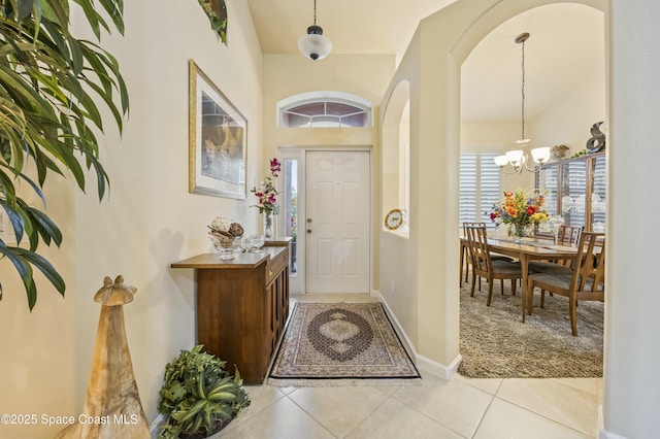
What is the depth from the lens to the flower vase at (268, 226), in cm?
350.0
